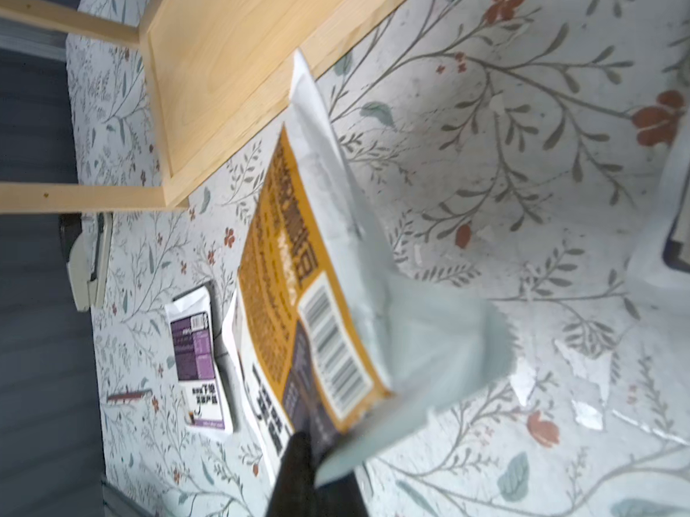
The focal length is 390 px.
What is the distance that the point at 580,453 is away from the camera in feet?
0.534

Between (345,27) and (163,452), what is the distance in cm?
46.4

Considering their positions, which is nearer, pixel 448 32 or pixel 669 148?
pixel 669 148

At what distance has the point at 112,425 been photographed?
590 millimetres

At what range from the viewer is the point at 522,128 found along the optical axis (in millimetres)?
166

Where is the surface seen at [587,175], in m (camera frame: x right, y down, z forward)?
(0.091, -0.030, 0.152)

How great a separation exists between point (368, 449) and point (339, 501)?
1.0 centimetres

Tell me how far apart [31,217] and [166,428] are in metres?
0.441

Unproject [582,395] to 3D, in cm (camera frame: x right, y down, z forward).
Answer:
(9.1, 4.8, 16.0)

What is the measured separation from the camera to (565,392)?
16.4 cm

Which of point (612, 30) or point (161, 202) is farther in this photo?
point (161, 202)

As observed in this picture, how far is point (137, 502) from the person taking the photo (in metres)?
0.527

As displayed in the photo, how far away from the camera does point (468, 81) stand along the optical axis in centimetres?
17.9

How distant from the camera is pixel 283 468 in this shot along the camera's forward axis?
0.077 meters

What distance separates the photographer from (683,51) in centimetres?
13.1

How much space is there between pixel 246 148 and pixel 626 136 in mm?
243

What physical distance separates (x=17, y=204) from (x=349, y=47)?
26.0 centimetres

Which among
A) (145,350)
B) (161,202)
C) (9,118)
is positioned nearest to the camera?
(161,202)

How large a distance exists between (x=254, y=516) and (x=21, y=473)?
492mm

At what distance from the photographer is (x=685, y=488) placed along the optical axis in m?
0.143

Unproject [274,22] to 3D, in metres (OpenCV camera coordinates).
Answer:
(-0.045, -0.138, 0.233)

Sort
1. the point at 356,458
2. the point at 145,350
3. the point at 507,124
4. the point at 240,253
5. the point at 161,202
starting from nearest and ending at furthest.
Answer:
the point at 356,458
the point at 507,124
the point at 240,253
the point at 161,202
the point at 145,350

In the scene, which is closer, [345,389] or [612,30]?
[345,389]
